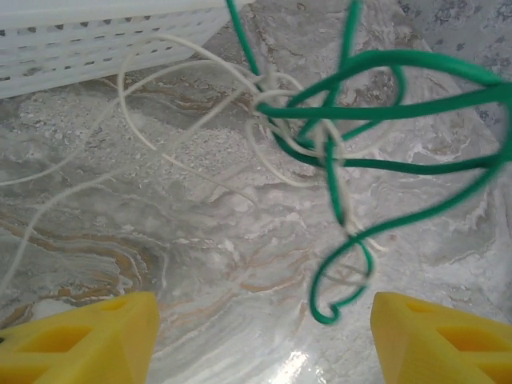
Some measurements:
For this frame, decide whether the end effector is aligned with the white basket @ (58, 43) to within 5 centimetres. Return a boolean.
false

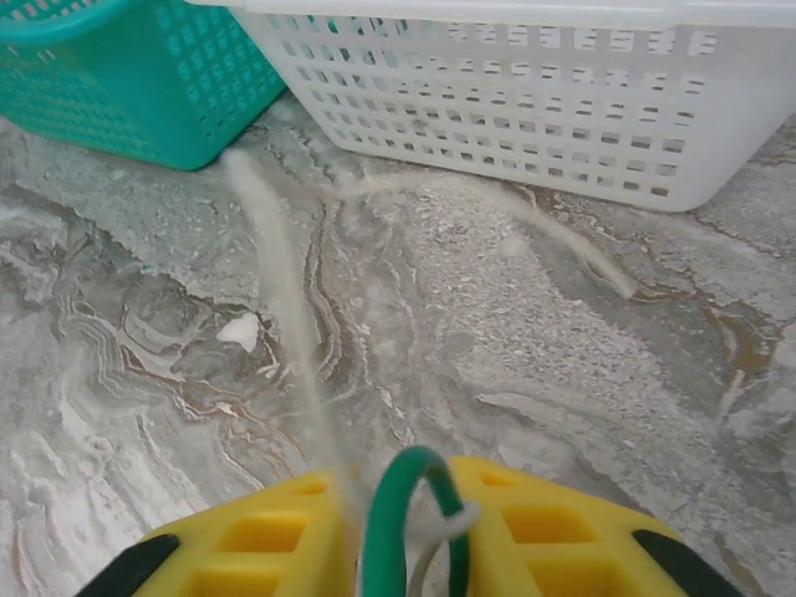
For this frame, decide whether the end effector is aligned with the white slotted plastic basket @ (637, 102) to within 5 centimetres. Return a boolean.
false

